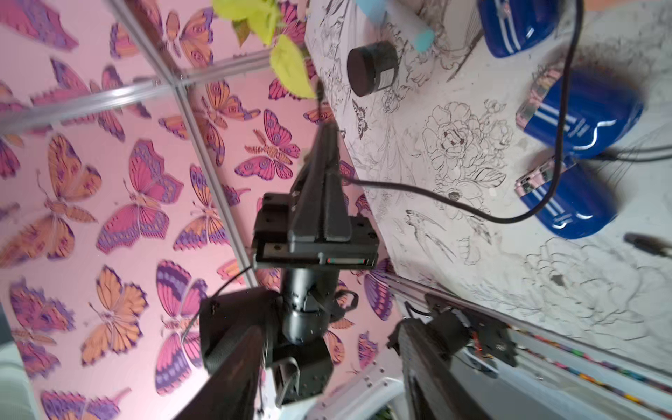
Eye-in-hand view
The black jar at (372, 60) sits 15.2 inches from the gripper's fingertips.
